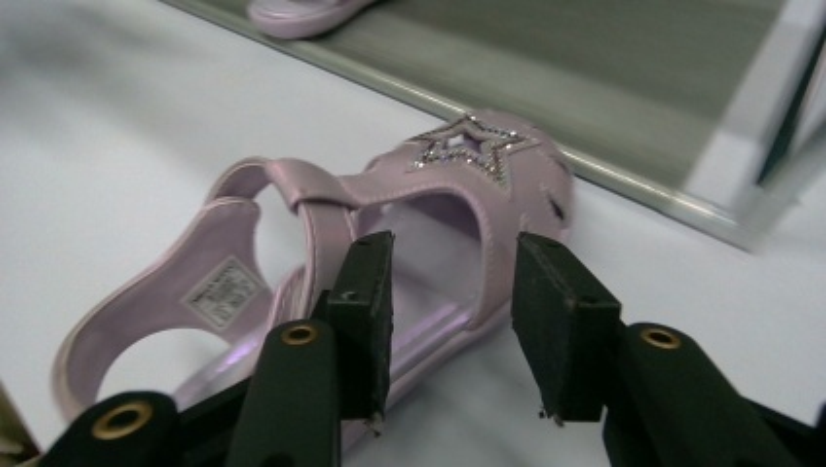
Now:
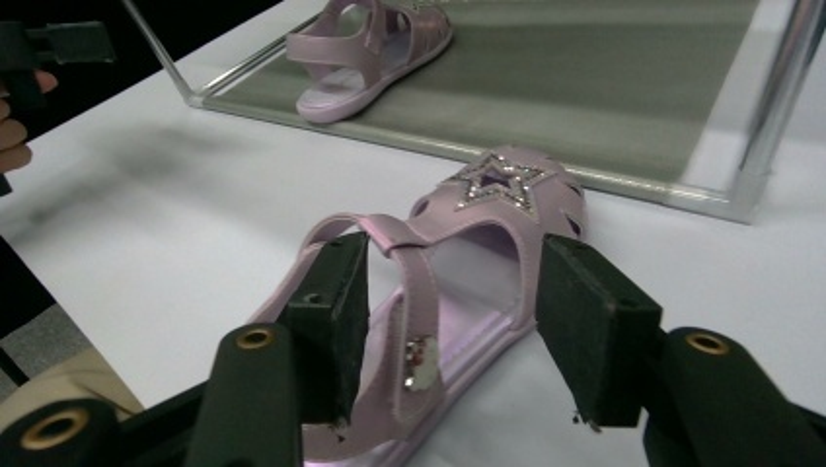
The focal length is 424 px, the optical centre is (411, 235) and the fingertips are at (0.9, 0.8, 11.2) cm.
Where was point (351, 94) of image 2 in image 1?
[319, 8]
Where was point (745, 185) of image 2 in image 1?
[761, 210]
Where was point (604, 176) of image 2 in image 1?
[601, 166]
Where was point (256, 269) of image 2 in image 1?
[171, 211]
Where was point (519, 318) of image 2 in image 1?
[476, 315]
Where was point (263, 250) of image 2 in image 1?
[185, 187]
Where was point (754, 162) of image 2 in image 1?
[783, 187]
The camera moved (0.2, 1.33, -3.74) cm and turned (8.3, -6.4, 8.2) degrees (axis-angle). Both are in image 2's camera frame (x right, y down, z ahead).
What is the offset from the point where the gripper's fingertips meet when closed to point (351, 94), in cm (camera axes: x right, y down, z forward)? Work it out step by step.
Same point in image 1: (319, 8)
Lens distortion: small
With the camera's turn undone = (319, 8) rotated by (-8.3, 6.4, -8.2) degrees = (347, 96)
Parallax in x = 347 − 351 = -4 px, too small to triangulate
Estimated depth ≈ 31.8 cm
Right of the camera = (x − centre x) × depth ÷ focal length = (351 − 411) × 31.8 ÷ 424 = -4.5 cm
Down from the camera = (y − centre y) × depth ÷ focal length = (94 − 235) × 31.8 ÷ 424 = -10.6 cm
Offset = (right, down, depth) − fingertips = (-4.5, -10.6, 31.8) − (0.9, 0.8, 11.2) = (-5.4, -11.4, 20.6) cm
If I closed now, would that point be between the fingertips? no
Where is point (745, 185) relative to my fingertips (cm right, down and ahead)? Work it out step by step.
Same point in image 1: (761, 210)
Lens distortion: small
With the camera's turn undone = (761, 210) rotated by (-8.3, 6.4, -8.2) degrees = (842, 214)
Parallax in x = 842 − 745 = 97 px
Pixels from centre = 842 − 411 = 431 px
Depth = (focal length × move right − pixels from centre × move ahead) ÷ parallax = (424 × 0.2 − 431 × (-3.74)) ÷ 97 = (84.8 − (-1611.94)) ÷ 97 = 1696.74 ÷ 97 = 17.5 cm
Right of the camera ≈ 14.0 cm
Down from the camera ≈ -2.1 cm
Offset = (right, down, depth) − fingertips = (14.0, -2.1, 17.5) − (0.9, 0.8, 11.2) = (13.1, -2.9, 6.3) cm
If I closed now, would that point be between the fingertips? no
